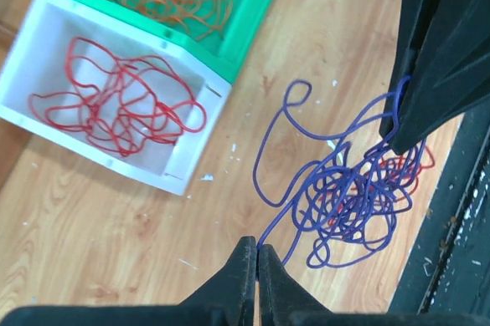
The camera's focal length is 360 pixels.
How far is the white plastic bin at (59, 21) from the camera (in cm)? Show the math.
Actual size ≈ 18.8 cm
Edge pixels: (12, 47), (208, 137)
Apparent size = √((208 − 12)² + (137 − 47)²) = 216 px
Distance = focal length × actual size / apparent size = 360 × 18.8 / 216 = 31.3 cm
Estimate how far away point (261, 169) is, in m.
0.383
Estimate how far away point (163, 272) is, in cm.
38.5
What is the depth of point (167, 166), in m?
0.342
